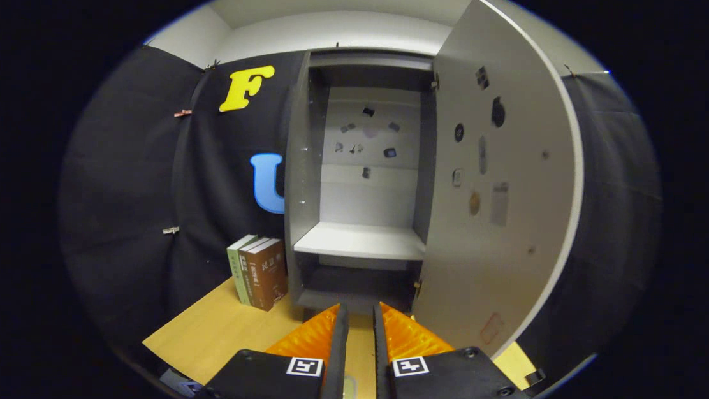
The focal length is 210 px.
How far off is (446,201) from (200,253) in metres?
1.15

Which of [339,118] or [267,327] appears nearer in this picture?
[267,327]

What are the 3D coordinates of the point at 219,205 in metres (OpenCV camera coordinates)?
(-0.636, 0.018, 0.840)

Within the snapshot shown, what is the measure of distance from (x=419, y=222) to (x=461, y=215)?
324 millimetres

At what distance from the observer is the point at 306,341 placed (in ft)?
0.27

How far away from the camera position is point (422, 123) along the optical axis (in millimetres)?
654

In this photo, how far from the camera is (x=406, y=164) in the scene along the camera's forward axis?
2.338ft

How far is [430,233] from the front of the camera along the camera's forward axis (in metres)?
0.43

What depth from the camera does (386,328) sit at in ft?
0.31

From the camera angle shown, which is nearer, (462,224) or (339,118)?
(462,224)

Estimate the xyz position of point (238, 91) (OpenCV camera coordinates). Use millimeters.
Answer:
(-576, -631, 788)

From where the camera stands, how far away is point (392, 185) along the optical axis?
72.2 cm

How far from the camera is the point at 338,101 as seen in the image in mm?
710

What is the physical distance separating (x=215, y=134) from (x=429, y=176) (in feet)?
3.22

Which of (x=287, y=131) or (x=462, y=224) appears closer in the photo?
(x=462, y=224)

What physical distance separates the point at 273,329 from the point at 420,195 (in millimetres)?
668

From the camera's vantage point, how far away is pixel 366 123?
2.341 feet
